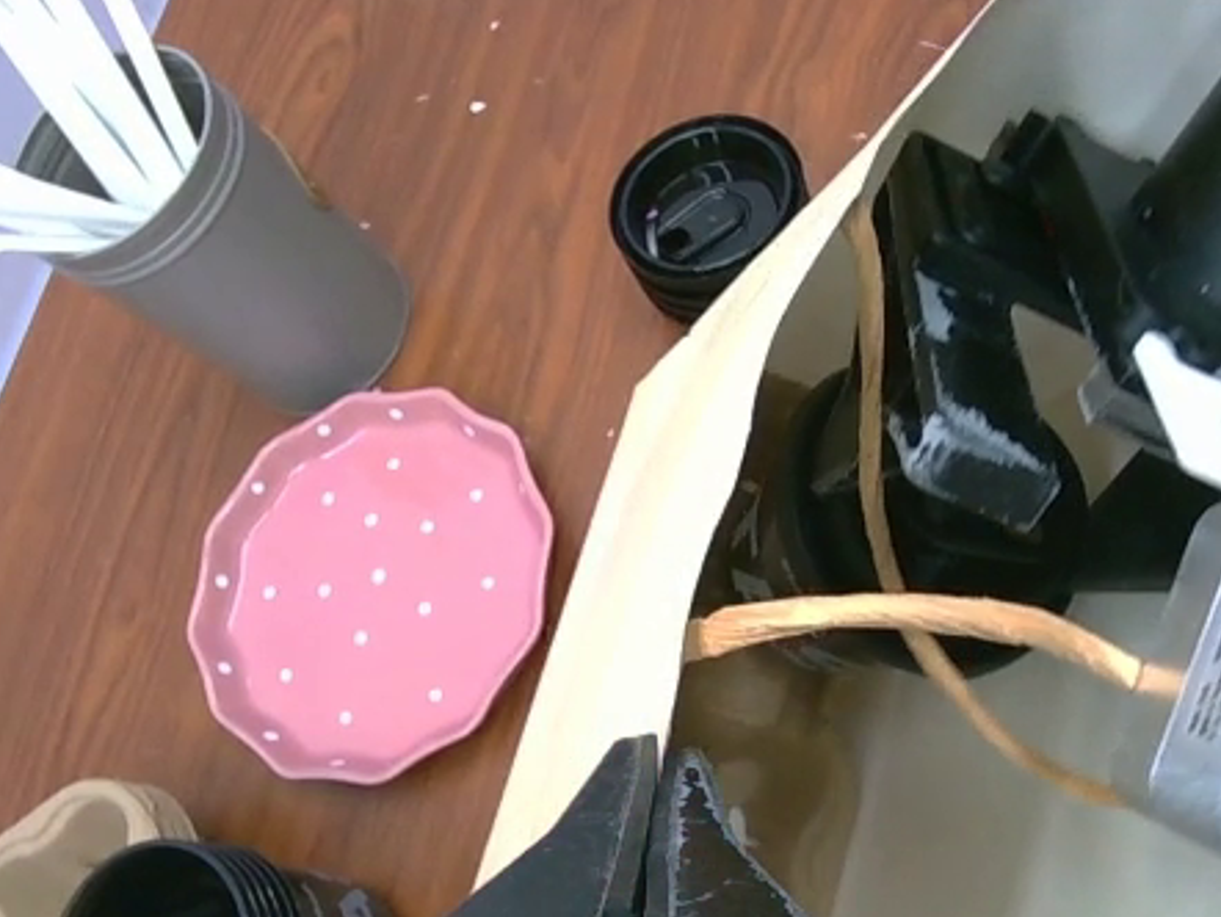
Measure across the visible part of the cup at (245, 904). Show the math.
Actual span ≈ 12.1 cm
Edges: (70, 904), (382, 904)
Apparent span = 382 − 70 = 312 px
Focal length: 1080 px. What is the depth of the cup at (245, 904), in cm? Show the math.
Distance from the camera = focal length × actual span ÷ apparent span = 1080 × 12.1 ÷ 312 = 41.9 cm
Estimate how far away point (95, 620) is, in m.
0.583
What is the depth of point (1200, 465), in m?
0.138
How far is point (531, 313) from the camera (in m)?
0.560
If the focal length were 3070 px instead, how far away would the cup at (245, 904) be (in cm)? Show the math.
Distance from the camera = focal length × actual span ÷ apparent span = 3070 × 12.1 ÷ 312 = 119.1 cm
